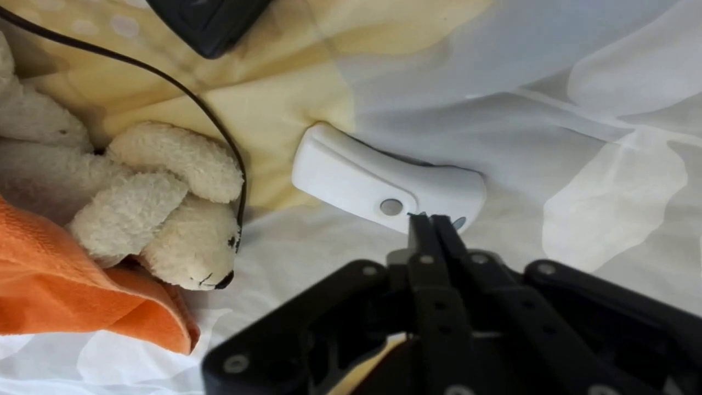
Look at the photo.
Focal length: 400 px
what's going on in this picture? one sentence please a black gripper is over a white handheld device with grey buttons lying on patterned bedding, next to a cream plush toy, an orange cloth and a black cable.
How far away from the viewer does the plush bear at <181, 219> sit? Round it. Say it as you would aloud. Twenty-four centimetres
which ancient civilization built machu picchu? the inca
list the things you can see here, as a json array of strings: ["white device with grey buttons", "cream plush toy", "orange cloth", "black cable", "black object at the top edge", "patterned bedding", "black gripper"]
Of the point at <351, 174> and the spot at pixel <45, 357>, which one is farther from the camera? The spot at pixel <45, 357>
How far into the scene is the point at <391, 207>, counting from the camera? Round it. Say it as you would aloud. Twenty-seven centimetres
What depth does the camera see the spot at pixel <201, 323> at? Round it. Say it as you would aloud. Thirty-eight centimetres
